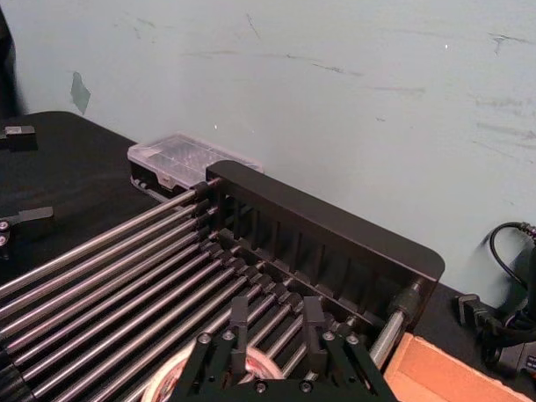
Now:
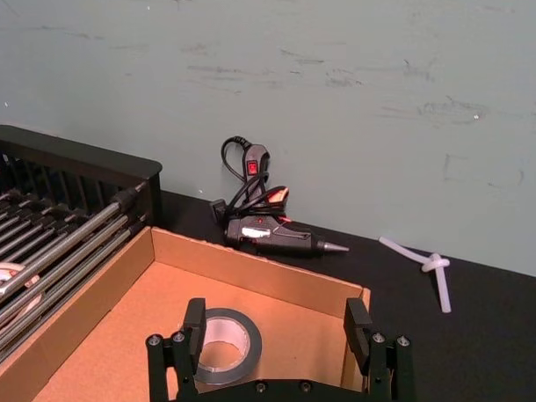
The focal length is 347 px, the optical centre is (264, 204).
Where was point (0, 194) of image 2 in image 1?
[211, 232]
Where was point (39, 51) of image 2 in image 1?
[272, 80]
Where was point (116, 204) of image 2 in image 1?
[400, 314]
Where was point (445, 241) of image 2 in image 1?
out of view
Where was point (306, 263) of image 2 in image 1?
out of view
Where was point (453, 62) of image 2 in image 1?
out of view
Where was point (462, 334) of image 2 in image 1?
out of view
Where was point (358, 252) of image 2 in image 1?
out of view
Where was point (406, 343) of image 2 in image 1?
out of view
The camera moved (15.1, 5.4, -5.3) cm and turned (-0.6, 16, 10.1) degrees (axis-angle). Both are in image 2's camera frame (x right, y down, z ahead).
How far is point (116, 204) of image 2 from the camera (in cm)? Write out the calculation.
Match in image 1: (400, 314)
Lens distortion: small
Without the rotation = (400, 314) rotated by (0.6, -16, -10.1) degrees = (312, 287)
Shift in x = 312 − 116 = 196 px
Pixels from centre = 312 − 264 = 48 px
Depth = (focal length × move right − pixels from centre × move ahead) ÷ shift = (347 × 15.1 − 48 × (-5.3)) ÷ 196 = (5239.7 − (-254.4)) ÷ 196 = 5494.1 ÷ 196 = 28.0 cm
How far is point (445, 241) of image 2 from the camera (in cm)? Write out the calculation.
Match in image 1: out of view, so can't triangulate
Depth by eye ≈ 35.7 cm
